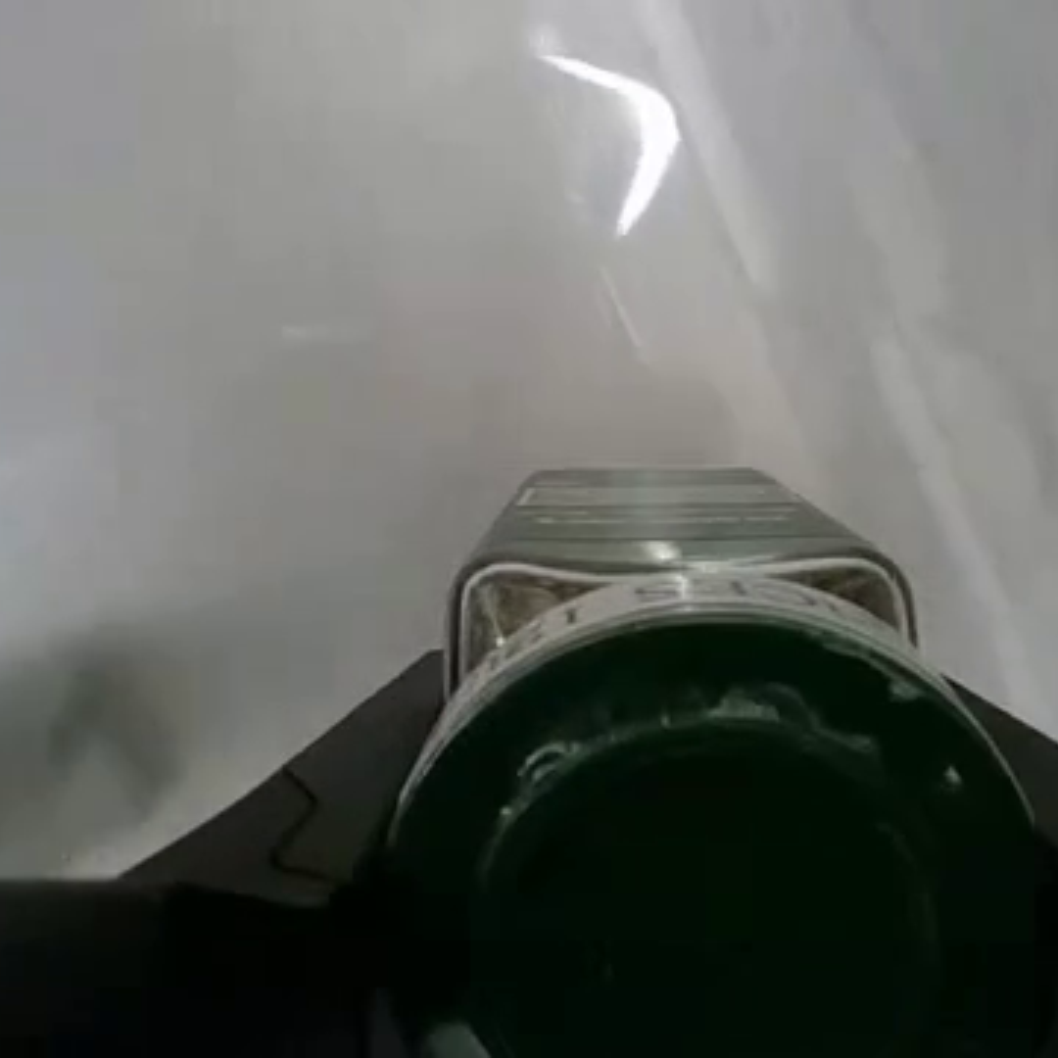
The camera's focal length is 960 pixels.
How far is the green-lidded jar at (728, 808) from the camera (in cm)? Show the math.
Physical size ≈ 4.2 cm
Edges: (397, 811), (1023, 807)
Apparent size = √((1023 - 397)² + (811 - 807)²) = 626 px
Depth = focal length · physical size / apparent size = 960 · 4.2 / 626 = 6.4 cm
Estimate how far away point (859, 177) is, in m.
0.185
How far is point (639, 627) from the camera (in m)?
0.064
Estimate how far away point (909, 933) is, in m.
0.064
